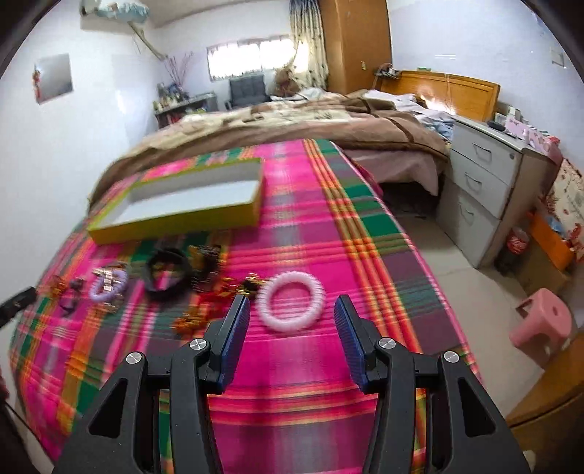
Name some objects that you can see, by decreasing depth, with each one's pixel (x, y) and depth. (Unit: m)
- black office chair: [246, 90]; 2.306 m
- brown blanket: [352, 121]; 0.878 m
- yellow-green box: [226, 195]; 0.316 m
- black hair tie: [175, 256]; 0.210 m
- purple hair tie: [112, 283]; 0.189 m
- pink coiled hair tie: [264, 295]; 0.172 m

